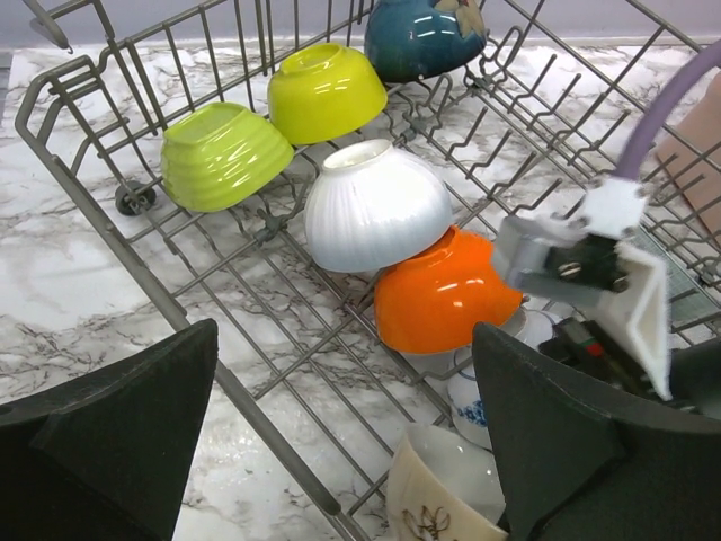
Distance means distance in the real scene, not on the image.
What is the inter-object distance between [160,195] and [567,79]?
522 millimetres

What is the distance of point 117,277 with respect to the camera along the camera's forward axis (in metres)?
0.394

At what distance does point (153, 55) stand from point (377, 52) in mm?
269

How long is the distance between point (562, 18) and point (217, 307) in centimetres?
57.7

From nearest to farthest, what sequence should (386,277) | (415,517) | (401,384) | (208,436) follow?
1. (415,517)
2. (386,277)
3. (208,436)
4. (401,384)

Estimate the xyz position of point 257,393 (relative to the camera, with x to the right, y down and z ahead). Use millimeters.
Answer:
(-90, 99, 372)

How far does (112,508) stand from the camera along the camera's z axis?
3.44 inches

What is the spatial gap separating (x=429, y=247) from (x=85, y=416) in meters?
0.256

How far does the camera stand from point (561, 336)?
0.652 ft

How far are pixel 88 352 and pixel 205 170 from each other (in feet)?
0.607

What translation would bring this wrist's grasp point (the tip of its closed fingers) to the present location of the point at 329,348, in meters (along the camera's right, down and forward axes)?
(-0.024, 0.046, 0.246)

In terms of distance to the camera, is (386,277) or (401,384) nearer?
(386,277)

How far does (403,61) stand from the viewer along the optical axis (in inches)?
16.10

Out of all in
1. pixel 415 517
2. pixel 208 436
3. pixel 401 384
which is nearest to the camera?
pixel 415 517

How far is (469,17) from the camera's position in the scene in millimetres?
400

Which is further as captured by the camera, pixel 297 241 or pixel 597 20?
pixel 597 20

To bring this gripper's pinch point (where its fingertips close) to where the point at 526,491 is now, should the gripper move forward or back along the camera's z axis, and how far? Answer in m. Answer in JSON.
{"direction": "back", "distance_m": 0.049}

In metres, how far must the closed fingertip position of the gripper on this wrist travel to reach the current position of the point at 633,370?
0.111

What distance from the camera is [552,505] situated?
0.284 feet

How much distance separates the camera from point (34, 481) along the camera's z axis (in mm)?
67

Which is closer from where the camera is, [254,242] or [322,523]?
[322,523]

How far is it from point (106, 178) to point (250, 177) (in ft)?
0.632

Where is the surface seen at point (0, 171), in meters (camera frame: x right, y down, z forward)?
(-0.349, -0.100, 0.419)

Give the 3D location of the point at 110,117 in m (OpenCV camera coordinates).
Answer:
(-0.266, -0.166, 0.459)

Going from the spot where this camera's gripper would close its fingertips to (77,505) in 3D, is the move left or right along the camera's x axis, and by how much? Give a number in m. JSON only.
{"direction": "left", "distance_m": 0.044}

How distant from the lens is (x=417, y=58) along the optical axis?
403 mm

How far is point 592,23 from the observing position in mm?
600
